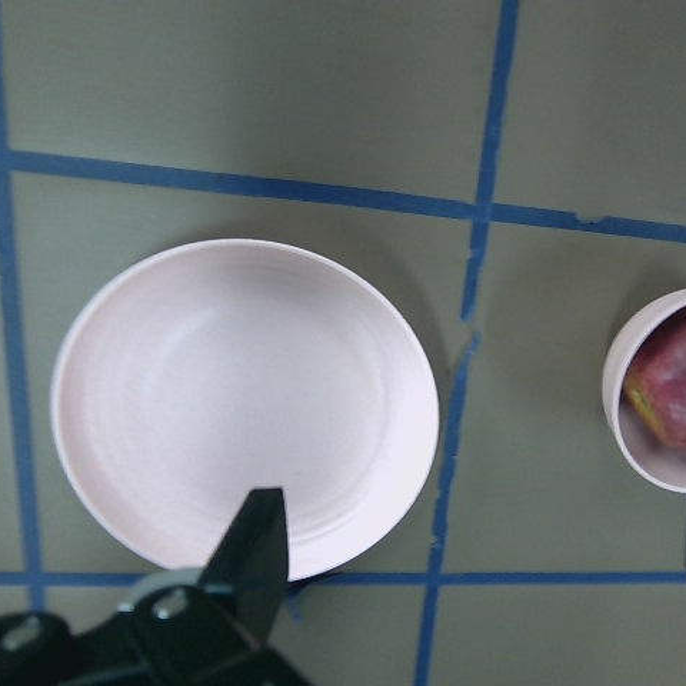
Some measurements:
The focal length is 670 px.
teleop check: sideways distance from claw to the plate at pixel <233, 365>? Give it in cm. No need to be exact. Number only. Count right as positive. -13
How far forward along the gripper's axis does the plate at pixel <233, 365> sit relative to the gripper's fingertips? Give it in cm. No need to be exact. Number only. 20
